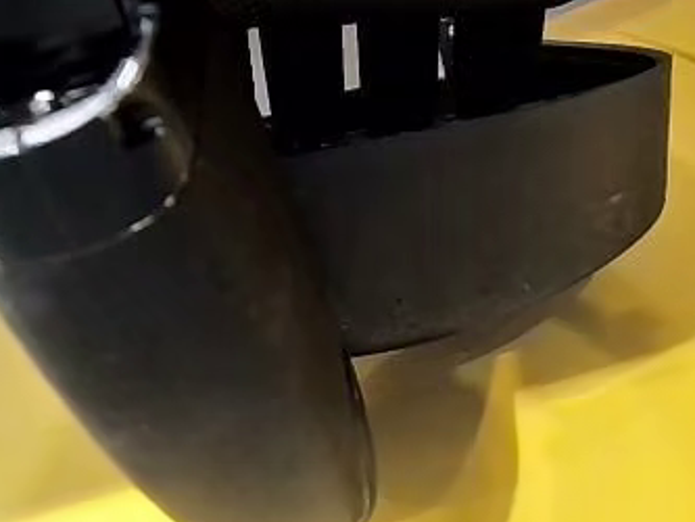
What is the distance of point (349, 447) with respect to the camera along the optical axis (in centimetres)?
7.9

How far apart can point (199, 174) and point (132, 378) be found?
0.02 meters

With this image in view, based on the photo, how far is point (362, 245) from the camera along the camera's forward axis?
0.08 meters

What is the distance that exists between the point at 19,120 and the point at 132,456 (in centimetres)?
3.9

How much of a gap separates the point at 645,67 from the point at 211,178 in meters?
0.07

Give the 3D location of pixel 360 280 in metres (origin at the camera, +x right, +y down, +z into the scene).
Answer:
(0.002, 0.002, 0.078)

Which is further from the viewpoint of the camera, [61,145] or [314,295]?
[314,295]

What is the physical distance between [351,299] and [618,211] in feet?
0.13

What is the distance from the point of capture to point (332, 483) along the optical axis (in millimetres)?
78

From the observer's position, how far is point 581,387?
0.406 feet

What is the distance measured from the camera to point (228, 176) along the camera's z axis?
0.06 meters

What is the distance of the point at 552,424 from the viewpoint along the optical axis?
119 millimetres

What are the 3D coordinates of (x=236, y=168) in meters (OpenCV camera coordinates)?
(-0.011, -0.009, 0.062)

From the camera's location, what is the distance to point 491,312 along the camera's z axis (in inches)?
3.32

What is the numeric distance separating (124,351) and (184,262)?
0.038 feet

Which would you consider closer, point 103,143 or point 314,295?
point 103,143

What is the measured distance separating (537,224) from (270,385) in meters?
0.04

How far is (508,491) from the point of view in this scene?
113 mm

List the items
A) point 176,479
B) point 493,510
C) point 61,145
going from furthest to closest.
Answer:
point 493,510 > point 176,479 > point 61,145

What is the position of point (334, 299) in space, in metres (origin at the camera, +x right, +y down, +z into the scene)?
(-0.002, 0.005, 0.078)

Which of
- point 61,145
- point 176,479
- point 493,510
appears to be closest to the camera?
point 61,145

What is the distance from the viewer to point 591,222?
85mm
